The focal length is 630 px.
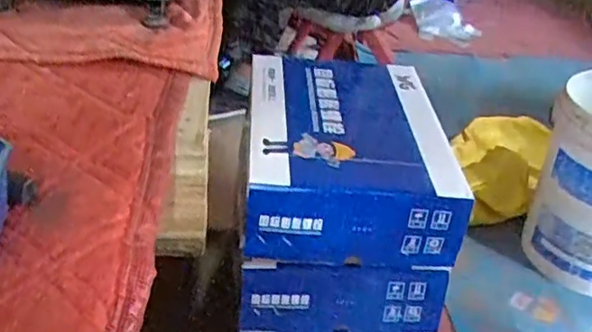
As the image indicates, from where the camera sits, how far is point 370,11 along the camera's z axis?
1.769 meters

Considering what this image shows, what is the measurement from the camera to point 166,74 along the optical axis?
0.798m

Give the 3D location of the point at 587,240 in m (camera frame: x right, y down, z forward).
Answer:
(0.546, 0.139, 1.178)

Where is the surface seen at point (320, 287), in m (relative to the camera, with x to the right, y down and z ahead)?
(0.034, 0.168, 0.872)

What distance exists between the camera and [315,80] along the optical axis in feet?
3.357

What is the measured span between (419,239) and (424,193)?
0.066 meters

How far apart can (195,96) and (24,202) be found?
28.6 centimetres

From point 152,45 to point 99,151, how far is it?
0.891 ft

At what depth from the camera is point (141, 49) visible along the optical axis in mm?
847

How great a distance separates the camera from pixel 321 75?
1.029m

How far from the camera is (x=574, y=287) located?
1.240 meters

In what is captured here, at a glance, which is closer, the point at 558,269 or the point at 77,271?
the point at 77,271

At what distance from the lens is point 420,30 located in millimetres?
2562

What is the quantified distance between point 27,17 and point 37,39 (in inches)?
3.25

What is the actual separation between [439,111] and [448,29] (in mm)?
526

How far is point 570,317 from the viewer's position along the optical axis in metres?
1.198

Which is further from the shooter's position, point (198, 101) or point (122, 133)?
point (198, 101)

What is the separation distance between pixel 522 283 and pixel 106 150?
3.081 ft

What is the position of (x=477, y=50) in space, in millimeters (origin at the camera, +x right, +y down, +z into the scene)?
(769, -487, 2665)

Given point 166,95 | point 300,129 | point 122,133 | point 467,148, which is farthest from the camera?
point 467,148

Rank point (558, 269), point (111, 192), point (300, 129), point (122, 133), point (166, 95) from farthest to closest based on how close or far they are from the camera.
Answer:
point (558, 269) > point (300, 129) > point (166, 95) > point (122, 133) > point (111, 192)

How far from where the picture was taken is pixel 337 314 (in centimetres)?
89.7
